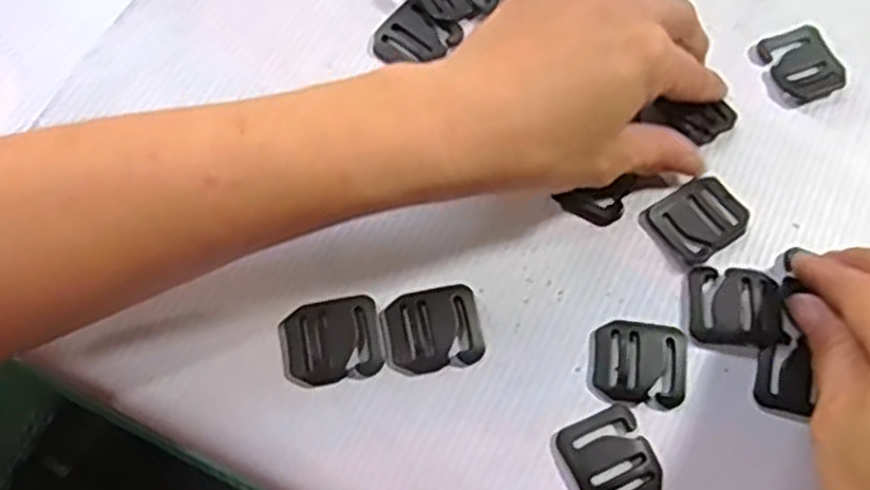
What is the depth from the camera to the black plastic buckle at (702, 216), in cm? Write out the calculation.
Opposite edges: (664, 242), (733, 195)
True span parallel to the image plane ≈ 3.4 cm
Apparent span = √((733 - 664)² + (242 - 195)²) = 83 px
Focal length ≈ 800 px
Distance from the camera = focal length × true span / apparent span = 800 × 3.4 / 83 = 32.8 cm
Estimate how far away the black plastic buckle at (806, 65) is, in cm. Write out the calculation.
Opposite edges: (782, 33), (824, 97)
True span parallel to the image plane ≈ 3.4 cm
Apparent span = √((824 - 782)² + (97 - 33)²) = 77 px
Distance from the camera = focal length × true span / apparent span = 800 × 3.4 / 77 = 35.3 cm
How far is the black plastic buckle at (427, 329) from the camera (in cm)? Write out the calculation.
Opposite edges: (384, 340), (479, 321)
True span parallel to the image plane ≈ 3.7 cm
Apparent span = √((479 - 384)² + (340 - 321)²) = 97 px
Distance from the camera = focal length × true span / apparent span = 800 × 3.7 / 97 = 30.5 cm
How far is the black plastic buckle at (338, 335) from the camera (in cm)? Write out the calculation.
Opposite edges: (281, 350), (378, 334)
True span parallel to the image plane ≈ 3.7 cm
Apparent span = √((378 - 281)² + (350 - 334)²) = 98 px
Distance from the camera = focal length × true span / apparent span = 800 × 3.7 / 98 = 30.2 cm
